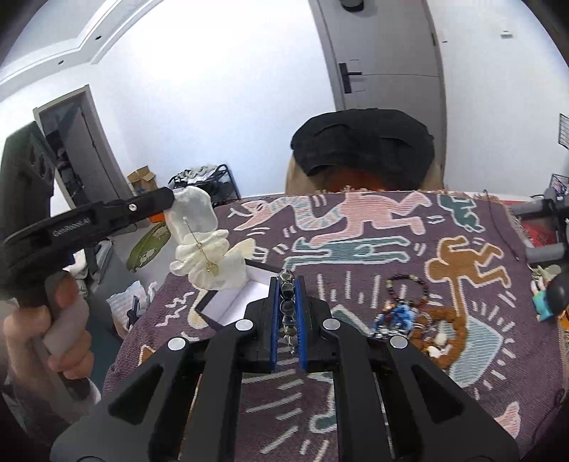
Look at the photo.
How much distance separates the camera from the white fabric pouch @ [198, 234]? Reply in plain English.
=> Roughly 18.7 centimetres.
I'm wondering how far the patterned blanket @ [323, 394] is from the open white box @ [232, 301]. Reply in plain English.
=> About 21.0 centimetres apart.
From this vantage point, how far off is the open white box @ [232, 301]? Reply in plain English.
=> Its depth is about 34.7 centimetres.
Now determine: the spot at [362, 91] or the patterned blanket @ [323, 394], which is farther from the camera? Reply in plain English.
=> That would be the spot at [362, 91].
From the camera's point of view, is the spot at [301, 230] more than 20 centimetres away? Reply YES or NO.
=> YES.
